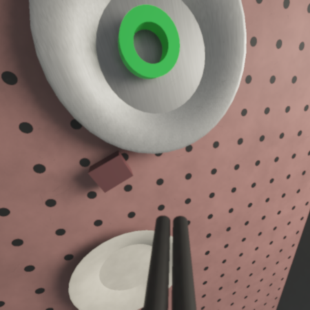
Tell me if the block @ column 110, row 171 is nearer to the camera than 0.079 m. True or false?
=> False.
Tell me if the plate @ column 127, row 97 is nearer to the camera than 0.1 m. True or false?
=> False.
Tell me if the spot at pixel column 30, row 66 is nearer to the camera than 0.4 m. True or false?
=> True.
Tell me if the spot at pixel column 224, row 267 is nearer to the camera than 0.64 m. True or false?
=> True.
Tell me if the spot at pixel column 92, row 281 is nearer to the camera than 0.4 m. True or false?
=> True.
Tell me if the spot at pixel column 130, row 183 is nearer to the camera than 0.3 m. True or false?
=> True.
